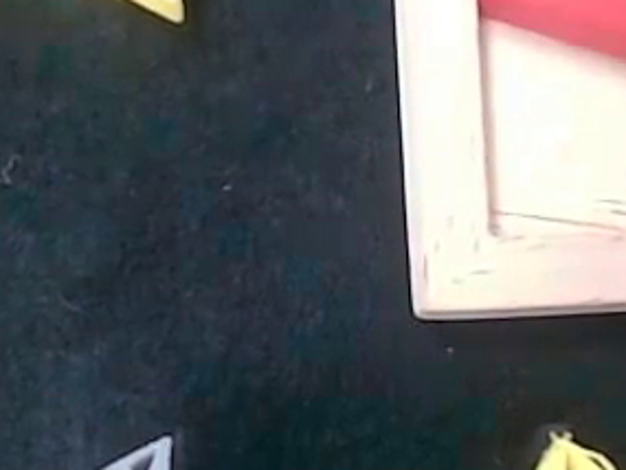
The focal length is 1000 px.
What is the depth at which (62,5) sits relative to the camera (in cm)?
14.3

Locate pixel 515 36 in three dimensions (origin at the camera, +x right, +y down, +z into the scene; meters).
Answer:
(0.028, -0.028, 0.146)

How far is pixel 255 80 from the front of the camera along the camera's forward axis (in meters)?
0.143

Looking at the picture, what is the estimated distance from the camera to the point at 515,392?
0.454 ft

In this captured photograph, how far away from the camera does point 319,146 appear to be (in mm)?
142

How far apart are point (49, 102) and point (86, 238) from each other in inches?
0.80

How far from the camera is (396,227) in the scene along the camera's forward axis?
141 mm

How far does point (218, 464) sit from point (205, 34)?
0.061m

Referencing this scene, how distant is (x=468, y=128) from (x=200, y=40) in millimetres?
40

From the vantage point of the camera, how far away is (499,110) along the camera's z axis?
0.471ft

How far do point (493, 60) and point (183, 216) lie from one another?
48 millimetres

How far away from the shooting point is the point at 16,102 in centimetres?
14.0

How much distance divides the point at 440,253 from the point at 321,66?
32mm

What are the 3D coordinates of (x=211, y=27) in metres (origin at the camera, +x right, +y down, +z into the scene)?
(-0.014, -0.029, 0.144)

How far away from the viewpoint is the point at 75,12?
0.143 meters

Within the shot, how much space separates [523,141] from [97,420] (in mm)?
70

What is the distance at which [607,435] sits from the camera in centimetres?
13.8

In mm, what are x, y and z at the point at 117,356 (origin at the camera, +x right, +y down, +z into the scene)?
(-27, 17, 135)
